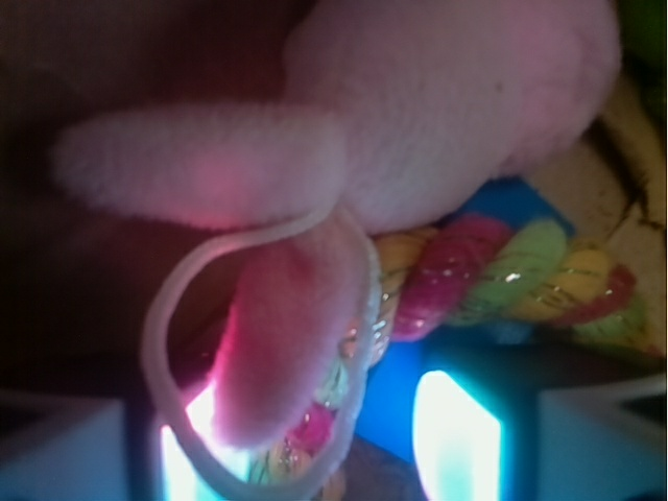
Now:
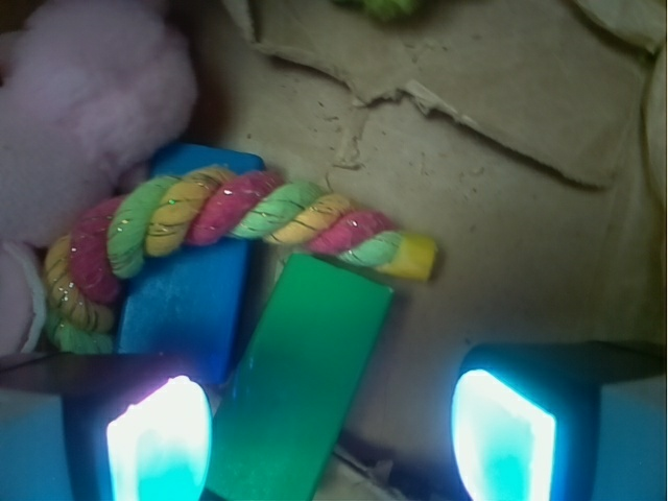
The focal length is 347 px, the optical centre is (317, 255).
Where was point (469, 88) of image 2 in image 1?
out of view
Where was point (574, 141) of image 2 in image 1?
out of view
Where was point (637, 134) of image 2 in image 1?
out of view
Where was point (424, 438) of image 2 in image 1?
out of view
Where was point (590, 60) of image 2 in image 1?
out of view
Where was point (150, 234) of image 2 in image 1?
moved
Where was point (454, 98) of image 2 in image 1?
out of view
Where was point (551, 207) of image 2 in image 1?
out of view
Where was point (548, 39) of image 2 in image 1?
out of view
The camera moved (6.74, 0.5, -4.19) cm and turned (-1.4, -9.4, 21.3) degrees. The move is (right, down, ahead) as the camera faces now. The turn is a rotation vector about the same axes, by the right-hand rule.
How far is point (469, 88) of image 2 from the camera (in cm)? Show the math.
Match in image 1: out of view, so can't triangulate
Depth ≈ 11.3 cm
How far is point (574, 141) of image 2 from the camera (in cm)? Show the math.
Match in image 1: out of view, so can't triangulate
Depth ≈ 10.8 cm
